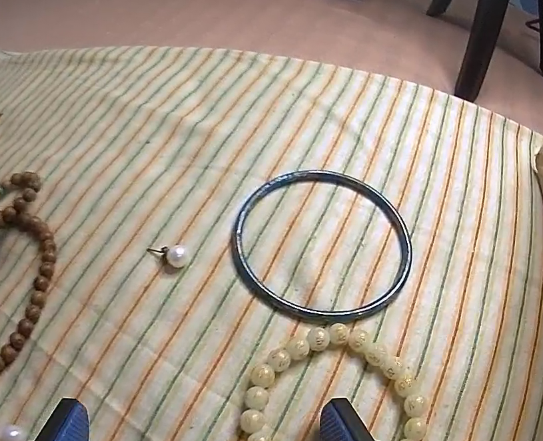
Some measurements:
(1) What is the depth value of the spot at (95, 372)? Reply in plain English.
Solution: Roughly 12.5 cm from the viewpoint.
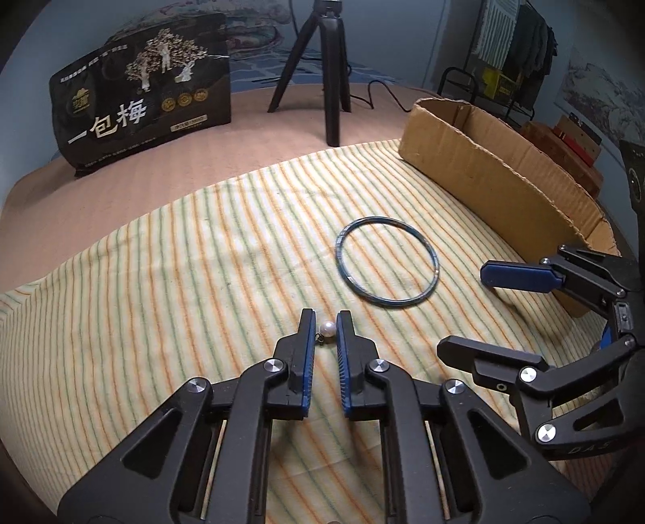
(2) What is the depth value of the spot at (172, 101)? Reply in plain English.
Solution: Roughly 20.0 cm from the viewpoint.
